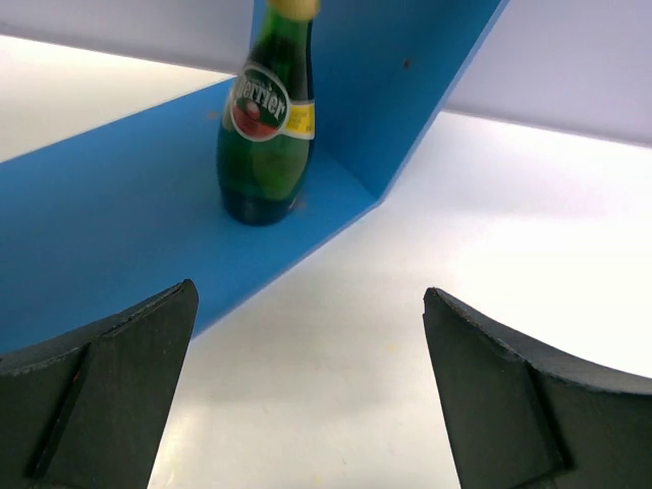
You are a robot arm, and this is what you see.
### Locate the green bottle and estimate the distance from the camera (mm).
x=266, y=143, 254 mm

